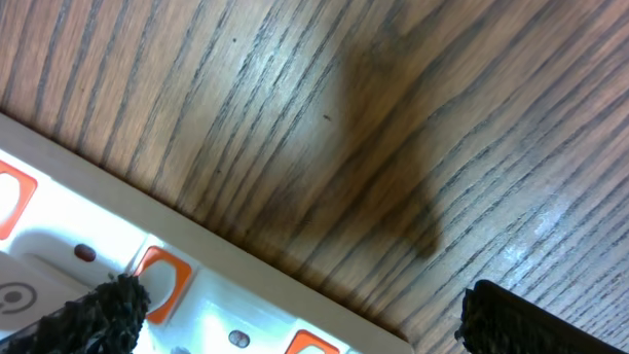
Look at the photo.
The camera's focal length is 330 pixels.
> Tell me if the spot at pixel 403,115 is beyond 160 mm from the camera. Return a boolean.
false
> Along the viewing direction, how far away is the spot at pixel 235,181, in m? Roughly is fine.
about 0.11 m
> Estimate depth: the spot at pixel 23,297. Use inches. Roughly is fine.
about 3 in
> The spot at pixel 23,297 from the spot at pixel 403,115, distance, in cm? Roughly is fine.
about 11 cm
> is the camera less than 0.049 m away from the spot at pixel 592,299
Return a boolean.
false
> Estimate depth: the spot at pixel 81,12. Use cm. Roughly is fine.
about 10 cm
